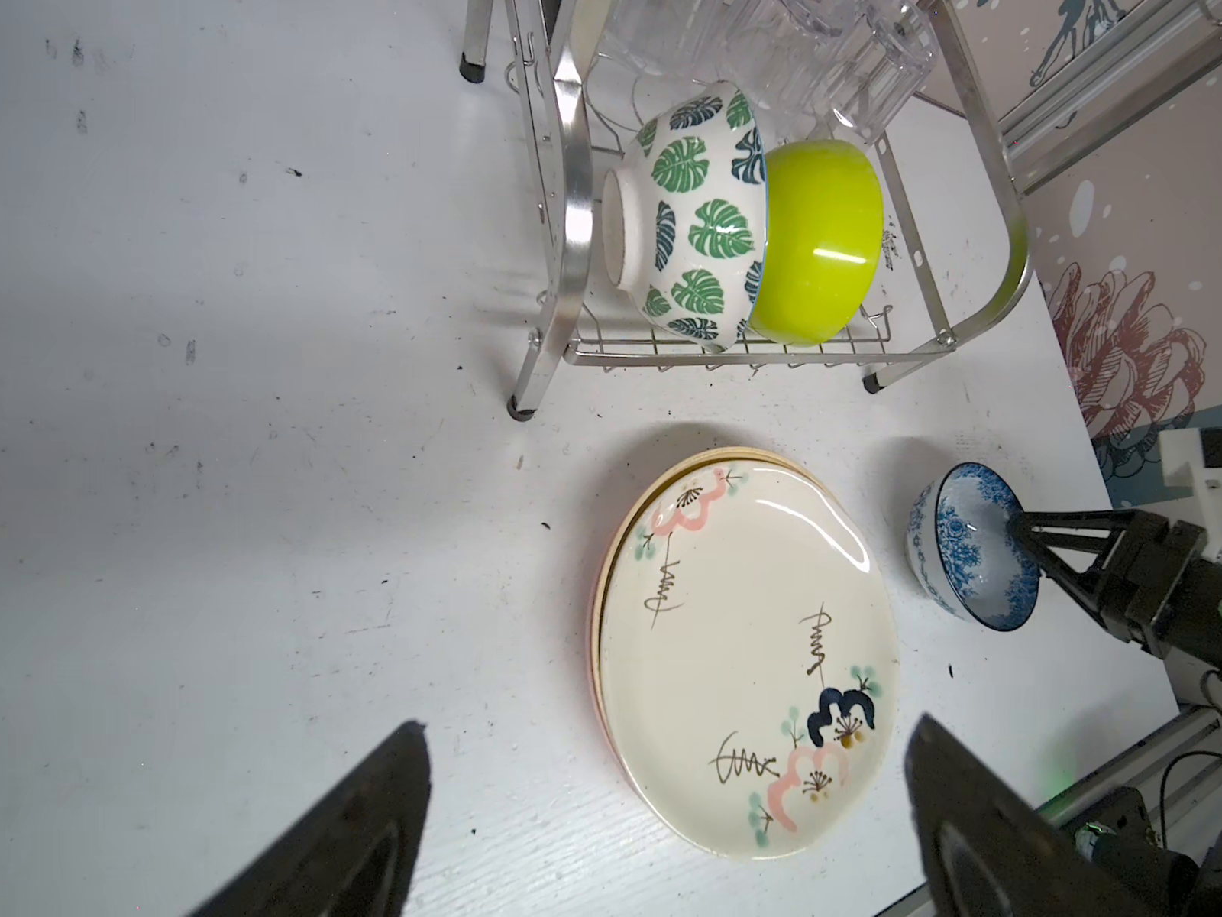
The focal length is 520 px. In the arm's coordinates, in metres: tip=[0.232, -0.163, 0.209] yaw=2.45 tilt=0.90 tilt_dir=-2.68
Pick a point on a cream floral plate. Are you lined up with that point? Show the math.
Cream floral plate: at (741, 616)
Going straight down, the gripper lands at: (481, 678)
Offset right in the picture ≈ 0.143 m
Offset up in the picture ≈ 0.029 m
Picture right, in the arm's axes = (cos(yaw), sin(yaw)) = (cos(2.45), sin(2.45)) = (-0.770, 0.638)
Picture up, in the arm's axes = (-sin(yaw), cos(yaw)) = (-0.638, -0.770)
Move = offset right × picture right + offset up × picture up = 0.143 × (-0.770, 0.638) + 0.029 × (-0.638, -0.770) = (-0.129, 0.069) m
Goal = tip + move = (0.232, -0.163) + (-0.129, 0.069) = (0.103, -0.094) m
Distance to move = √((-0.129)² + 0.069²) = 0.146 m
Lined up (within 0.02 m)? 0.146 ≥ 0.02, so no
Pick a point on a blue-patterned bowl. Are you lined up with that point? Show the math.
Blue-patterned bowl: at (976, 575)
Going straight down, the gripper lands at: (481, 678)
Offset right in the picture ≈ 0.382 m
Offset up in the picture ≈ 0.062 m
Picture right, in the arm's axes = (cos(yaw), sin(yaw)) = (cos(2.45), sin(2.45)) = (-0.770, 0.638)
Picture up, in the arm's axes = (-sin(yaw), cos(yaw)) = (-0.638, -0.770)
Move = offset right × picture right + offset up × picture up = 0.382 × (-0.770, 0.638) + 0.062 × (-0.638, -0.770) = (-0.334, 0.196) m
Goal = tip + move = (0.232, -0.163) + (-0.334, 0.196) = (-0.102, 0.033) m
Distance to move = √((-0.334)² + 0.196²) = 0.387 m
Lined up (within 0.02 m)? 0.387 ≥ 0.02, so no
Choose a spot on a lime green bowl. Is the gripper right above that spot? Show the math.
Lime green bowl: at (823, 234)
Going straight down, the gripper lands at: (481, 678)
Offset right in the picture ≈ 0.122 m
Offset up in the picture ≈ 0.197 m
Picture right, in the arm's axes = (cos(yaw), sin(yaw)) = (cos(2.45), sin(2.45)) = (-0.770, 0.638)
Picture up, in the arm's axes = (-sin(yaw), cos(yaw)) = (-0.638, -0.770)
Move = offset right × picture right + offset up × picture up = 0.122 × (-0.770, 0.638) + 0.197 × (-0.638, -0.770) = (-0.220, -0.074) m
Goal = tip + move = (0.232, -0.163) + (-0.220, -0.074) = (0.012, -0.237) m
Distance to move = √((-0.220)² + (-0.074)²) = 0.232 m
Lined up (within 0.02 m)? 0.232 ≥ 0.02, so no
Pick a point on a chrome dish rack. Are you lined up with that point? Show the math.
Chrome dish rack: at (558, 62)
Going straight down, the gripper lands at: (481, 678)
Offset right in the picture ≈ -0.019 m (measured in the arm's xy plane; from this camera angle, the point appears right of the landing spot)
Offset up in the picture ≈ 0.202 m
Picture right, in the arm's axes = (cos(yaw), sin(yaw)) = (cos(2.45), sin(2.45)) = (-0.770, 0.638)
Picture up, in the arm's axes = (-sin(yaw), cos(yaw)) = (-0.638, -0.770)
Move = offset right × picture right + offset up × picture up = -0.019 × (-0.770, 0.638) + 0.202 × (-0.638, -0.770) = (-0.114, -0.168) m
Goal = tip + move = (0.232, -0.163) + (-0.114, -0.168) = (0.118, -0.331) m
Distance to move = √((-0.114)² + (-0.168)²) = 0.203 m
Lined up (within 0.02 m)? 0.203 ≥ 0.02, so no
